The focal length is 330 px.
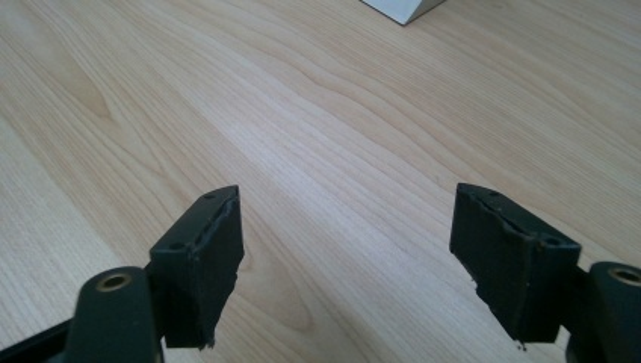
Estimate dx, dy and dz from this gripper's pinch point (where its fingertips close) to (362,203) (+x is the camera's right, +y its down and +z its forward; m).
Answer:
(0.013, 0.005, 0.057)

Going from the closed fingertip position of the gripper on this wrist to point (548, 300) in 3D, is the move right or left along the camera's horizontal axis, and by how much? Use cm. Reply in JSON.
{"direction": "right", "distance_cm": 3.7}

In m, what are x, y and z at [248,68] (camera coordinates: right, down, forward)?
(-0.046, -0.073, 0.213)

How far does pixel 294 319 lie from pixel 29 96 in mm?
194

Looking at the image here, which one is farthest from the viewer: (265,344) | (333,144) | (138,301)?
(333,144)

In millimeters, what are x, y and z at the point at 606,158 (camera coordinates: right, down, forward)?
(178, -14, 203)

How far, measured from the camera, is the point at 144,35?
0.221m

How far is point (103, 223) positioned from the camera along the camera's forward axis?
0.498ft

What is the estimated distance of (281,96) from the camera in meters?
0.203

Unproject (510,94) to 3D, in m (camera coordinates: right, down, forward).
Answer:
(0.131, -0.059, 0.224)

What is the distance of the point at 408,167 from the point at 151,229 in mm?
136

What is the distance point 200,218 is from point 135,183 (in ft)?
0.364

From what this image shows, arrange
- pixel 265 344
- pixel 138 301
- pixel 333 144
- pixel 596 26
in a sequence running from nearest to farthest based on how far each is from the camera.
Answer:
pixel 138 301 → pixel 265 344 → pixel 333 144 → pixel 596 26

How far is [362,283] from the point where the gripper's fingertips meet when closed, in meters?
0.054

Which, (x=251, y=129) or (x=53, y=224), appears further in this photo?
(x=251, y=129)

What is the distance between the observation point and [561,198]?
7.21 inches

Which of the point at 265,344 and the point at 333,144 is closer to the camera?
the point at 265,344

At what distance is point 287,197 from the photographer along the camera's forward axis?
0.167m

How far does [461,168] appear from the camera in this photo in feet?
0.614

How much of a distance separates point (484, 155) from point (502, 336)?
0.100 meters

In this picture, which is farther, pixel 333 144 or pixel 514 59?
pixel 514 59

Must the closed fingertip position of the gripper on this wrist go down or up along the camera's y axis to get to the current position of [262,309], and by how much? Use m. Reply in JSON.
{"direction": "down", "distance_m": 0.048}

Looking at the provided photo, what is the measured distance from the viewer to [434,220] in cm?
16.9

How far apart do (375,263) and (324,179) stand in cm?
5.1

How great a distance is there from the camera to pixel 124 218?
0.154m

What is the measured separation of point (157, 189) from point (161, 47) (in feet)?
0.360

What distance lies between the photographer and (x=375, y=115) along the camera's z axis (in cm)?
20.2
